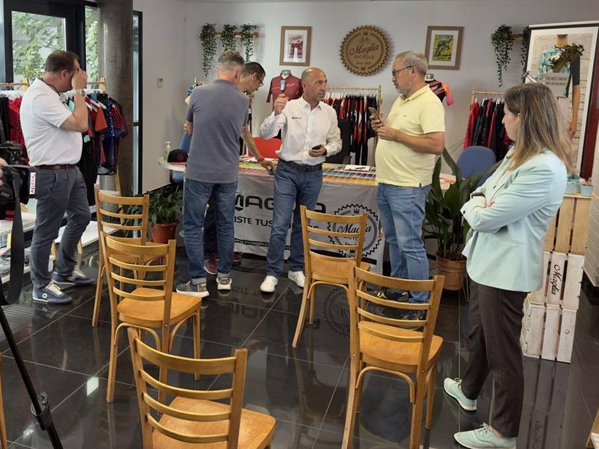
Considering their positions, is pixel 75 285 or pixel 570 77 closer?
pixel 75 285

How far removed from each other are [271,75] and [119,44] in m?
2.41

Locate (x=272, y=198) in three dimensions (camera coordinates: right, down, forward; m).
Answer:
(-0.22, -0.22, 4.95)

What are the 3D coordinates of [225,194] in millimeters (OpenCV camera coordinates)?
(-514, -208, 4161)

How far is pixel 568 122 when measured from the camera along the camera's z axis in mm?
5326

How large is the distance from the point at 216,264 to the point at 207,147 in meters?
1.14

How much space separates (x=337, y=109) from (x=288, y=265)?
2.87 m

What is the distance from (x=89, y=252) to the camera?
5150mm

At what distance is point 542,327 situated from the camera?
351 centimetres

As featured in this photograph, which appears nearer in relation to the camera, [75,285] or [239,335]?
[239,335]

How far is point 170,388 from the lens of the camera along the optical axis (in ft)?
5.52

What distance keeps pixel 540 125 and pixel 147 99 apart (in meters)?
6.01

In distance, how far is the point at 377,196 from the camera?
397 cm

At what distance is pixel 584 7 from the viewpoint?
6720 millimetres

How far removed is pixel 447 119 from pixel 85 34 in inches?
170

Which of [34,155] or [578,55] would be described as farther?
[578,55]

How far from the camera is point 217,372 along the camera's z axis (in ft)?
5.46

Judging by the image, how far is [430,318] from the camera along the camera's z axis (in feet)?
7.70

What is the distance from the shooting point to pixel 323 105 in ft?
14.1

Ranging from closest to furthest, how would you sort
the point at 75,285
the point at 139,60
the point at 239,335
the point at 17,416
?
1. the point at 17,416
2. the point at 239,335
3. the point at 75,285
4. the point at 139,60

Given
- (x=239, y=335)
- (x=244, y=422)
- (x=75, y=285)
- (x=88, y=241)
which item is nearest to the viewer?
(x=244, y=422)

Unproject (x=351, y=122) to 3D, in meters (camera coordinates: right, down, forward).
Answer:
(0.63, -1.24, 7.22)

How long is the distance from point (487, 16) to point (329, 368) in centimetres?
536
